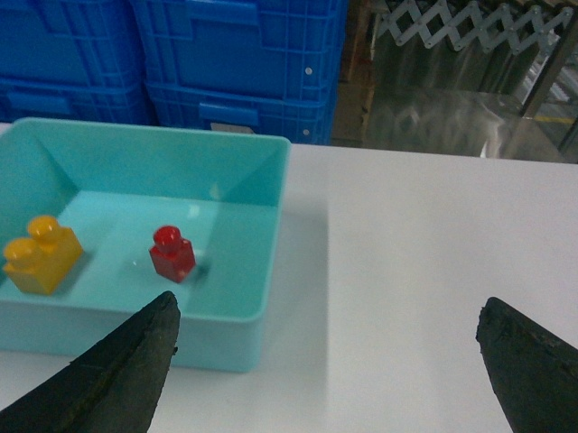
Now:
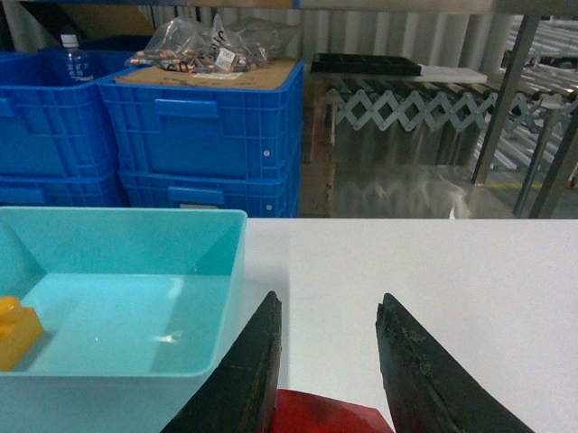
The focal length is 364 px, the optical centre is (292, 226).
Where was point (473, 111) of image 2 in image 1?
[538, 30]
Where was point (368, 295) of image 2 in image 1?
[410, 237]
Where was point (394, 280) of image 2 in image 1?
[438, 222]
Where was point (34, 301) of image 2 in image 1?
[70, 220]
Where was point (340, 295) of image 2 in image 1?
[381, 235]
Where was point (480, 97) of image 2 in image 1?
[550, 13]
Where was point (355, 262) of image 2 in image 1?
[398, 200]
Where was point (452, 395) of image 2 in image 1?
on the gripper
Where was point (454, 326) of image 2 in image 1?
[500, 276]
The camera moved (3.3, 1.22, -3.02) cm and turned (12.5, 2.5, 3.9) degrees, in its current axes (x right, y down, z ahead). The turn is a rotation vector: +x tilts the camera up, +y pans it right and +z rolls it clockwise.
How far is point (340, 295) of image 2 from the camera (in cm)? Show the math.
Match in image 1: (381, 235)
Lens distortion: small
Corrected for the turn = (381, 235) rotated by (-12.5, -2.5, -3.9) degrees = (370, 310)
Disparity in x = 370 - 340 = 30 px
Pixels from centre = 370 - 292 = 78 px
Depth = (focal length × move right - pixels from centre × move ahead) / disparity = (364 × 3.3 - 78 × (-3.02)) / 30 = (1201.2 - (-235.56)) / 30 = 1436.76 / 30 = 47.9 cm
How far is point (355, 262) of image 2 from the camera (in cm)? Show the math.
Match in image 1: (398, 200)
Lens distortion: small
Corrected for the turn = (398, 200) rotated by (-12.5, -2.5, -3.9) degrees = (382, 273)
Disparity in x = 382 - 355 = 27 px
Pixels from centre = 382 - 292 = 90 px
Depth = (focal length × move right - pixels from centre × move ahead) / disparity = (364 × 3.3 - 90 × (-3.02)) / 27 = (1201.2 - (-271.8)) / 27 = 1473 / 27 = 54.6 cm
